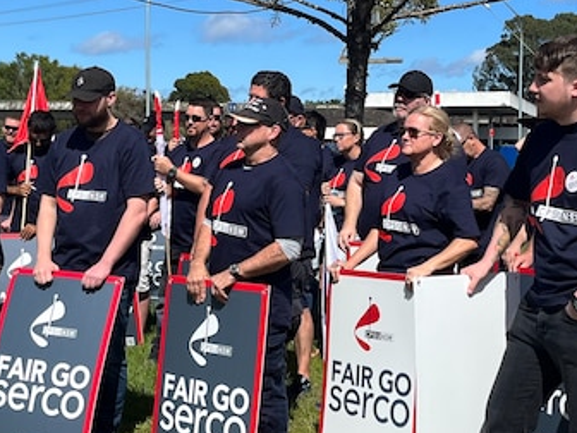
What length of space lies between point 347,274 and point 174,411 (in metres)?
1.14

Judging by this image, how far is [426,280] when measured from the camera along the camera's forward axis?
464cm

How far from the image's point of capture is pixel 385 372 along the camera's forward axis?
5394 millimetres

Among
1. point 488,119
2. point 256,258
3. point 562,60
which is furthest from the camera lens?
point 488,119

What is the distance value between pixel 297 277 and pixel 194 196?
123 cm

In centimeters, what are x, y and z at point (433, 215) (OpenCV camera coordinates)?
(80, 0, 567)

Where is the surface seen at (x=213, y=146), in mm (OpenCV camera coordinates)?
(-597, -559, 8381)

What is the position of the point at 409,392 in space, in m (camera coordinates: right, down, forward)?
(0.63, 0.91, 5.30)

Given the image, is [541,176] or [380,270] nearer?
[541,176]

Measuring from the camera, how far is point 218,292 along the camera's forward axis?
197 inches

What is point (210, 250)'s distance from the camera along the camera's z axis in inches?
209

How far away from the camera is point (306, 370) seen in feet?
25.5

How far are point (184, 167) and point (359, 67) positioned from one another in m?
4.91

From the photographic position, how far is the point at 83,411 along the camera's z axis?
5454 millimetres

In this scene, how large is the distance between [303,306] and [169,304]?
255 centimetres

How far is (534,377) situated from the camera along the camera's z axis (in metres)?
4.23

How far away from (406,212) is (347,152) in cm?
438

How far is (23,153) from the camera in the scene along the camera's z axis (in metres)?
10.6

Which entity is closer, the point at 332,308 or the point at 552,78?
the point at 552,78

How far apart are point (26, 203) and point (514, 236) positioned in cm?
645

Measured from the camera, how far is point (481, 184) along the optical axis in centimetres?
750

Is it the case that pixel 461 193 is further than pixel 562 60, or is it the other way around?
pixel 461 193

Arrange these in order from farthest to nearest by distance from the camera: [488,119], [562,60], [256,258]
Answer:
[488,119] → [256,258] → [562,60]
